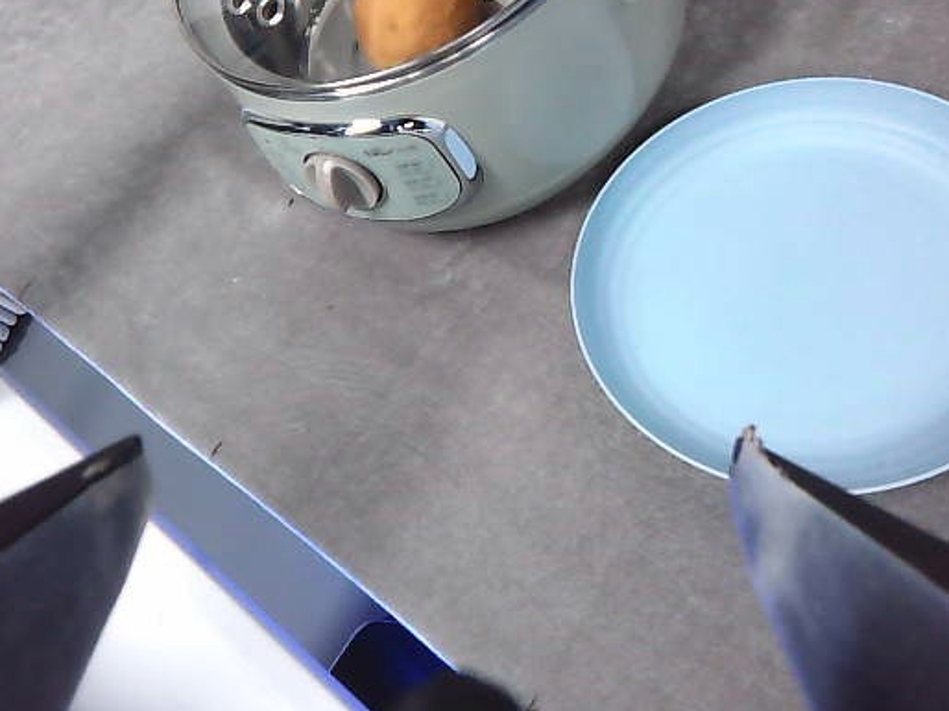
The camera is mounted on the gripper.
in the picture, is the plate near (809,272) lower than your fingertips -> no
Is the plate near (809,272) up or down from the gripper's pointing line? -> down
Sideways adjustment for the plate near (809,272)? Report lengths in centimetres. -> right 16.7 cm
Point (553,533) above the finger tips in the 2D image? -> no
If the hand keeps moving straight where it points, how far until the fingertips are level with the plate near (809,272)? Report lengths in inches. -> ~9.6 in
